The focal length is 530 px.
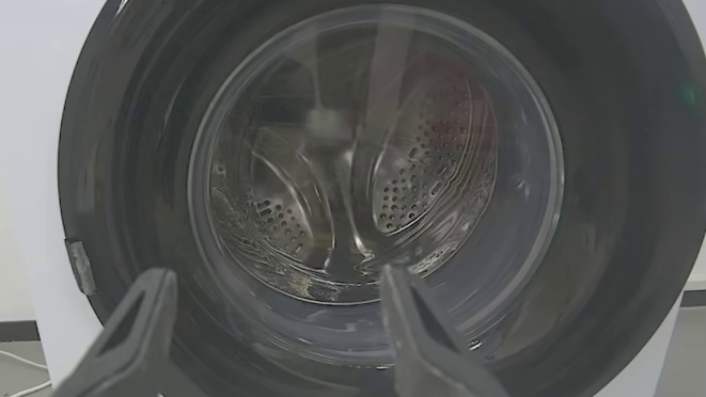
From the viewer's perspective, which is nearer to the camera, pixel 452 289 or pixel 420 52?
pixel 420 52

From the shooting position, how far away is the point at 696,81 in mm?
383

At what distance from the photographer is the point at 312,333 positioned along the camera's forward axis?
50.1cm

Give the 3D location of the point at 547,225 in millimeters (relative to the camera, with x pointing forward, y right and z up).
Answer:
(456, 159, -24)

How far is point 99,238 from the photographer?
0.395 m

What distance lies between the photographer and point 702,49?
379mm

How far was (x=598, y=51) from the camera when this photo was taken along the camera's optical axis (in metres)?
0.388

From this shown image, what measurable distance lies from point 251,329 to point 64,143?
0.223 meters

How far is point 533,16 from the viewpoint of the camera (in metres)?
0.383

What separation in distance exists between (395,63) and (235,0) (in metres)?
0.138

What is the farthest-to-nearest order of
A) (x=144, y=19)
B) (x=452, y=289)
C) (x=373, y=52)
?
(x=452, y=289), (x=373, y=52), (x=144, y=19)

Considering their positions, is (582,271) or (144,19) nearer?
(144,19)

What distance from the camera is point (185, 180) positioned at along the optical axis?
42.5cm

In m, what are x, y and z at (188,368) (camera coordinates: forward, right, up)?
(0.434, -0.144, -0.149)

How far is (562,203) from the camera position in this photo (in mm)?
439

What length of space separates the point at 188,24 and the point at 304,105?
121 mm

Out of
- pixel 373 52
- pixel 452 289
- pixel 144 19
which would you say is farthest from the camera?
pixel 452 289

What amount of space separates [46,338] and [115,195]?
7.01 inches

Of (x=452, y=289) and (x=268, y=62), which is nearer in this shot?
(x=268, y=62)

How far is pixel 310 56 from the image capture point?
0.423 meters

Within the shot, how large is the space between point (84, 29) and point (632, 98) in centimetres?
39.8

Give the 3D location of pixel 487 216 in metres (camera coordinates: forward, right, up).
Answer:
(0.514, 0.125, -0.018)

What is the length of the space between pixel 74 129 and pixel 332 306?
0.951 feet
